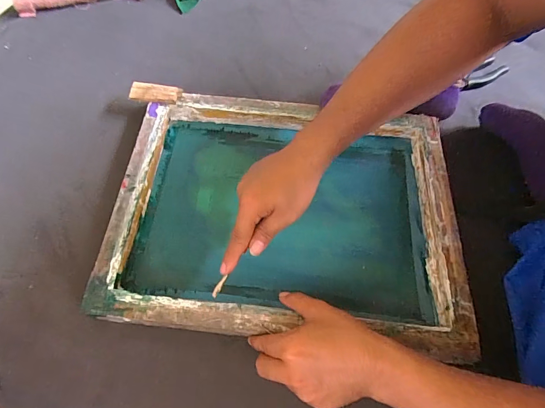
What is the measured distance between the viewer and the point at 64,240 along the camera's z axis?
0.465 meters

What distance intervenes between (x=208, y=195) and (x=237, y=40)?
1.098ft

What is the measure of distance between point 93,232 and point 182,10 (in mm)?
490

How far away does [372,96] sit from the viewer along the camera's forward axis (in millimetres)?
362

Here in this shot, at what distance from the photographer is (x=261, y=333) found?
39.7cm

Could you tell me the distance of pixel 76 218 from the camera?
0.491 meters

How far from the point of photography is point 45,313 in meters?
0.404

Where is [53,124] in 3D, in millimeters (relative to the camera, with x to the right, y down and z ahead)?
(-373, -136, 553)

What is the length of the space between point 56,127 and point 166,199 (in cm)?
24.6

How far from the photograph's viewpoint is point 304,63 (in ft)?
2.194

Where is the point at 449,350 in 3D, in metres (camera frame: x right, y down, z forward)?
(0.200, 0.167, 0.408)

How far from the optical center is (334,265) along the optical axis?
0.485 meters

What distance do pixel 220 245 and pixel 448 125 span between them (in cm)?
43.1

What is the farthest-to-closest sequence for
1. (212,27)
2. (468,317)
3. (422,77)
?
(212,27)
(468,317)
(422,77)

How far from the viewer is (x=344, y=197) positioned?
1.737 feet

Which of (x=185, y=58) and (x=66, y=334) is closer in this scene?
(x=66, y=334)

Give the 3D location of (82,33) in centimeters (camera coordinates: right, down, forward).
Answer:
(-36.0, -32.4, 62.1)

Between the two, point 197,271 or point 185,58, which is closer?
point 197,271

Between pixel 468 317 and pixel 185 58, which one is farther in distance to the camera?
pixel 185 58

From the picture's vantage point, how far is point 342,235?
1.641 ft

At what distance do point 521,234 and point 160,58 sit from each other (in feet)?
2.137

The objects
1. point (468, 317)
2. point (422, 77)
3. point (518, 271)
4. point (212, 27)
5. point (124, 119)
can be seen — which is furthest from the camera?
point (212, 27)

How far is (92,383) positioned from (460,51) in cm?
52.3
